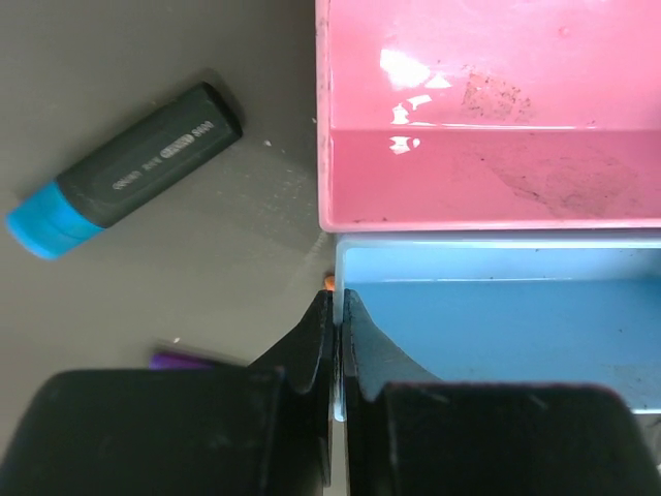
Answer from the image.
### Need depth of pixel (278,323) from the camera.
23 centimeters

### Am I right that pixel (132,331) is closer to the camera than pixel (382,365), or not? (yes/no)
no

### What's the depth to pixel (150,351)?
23 centimeters

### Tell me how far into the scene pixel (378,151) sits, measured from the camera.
14 centimeters

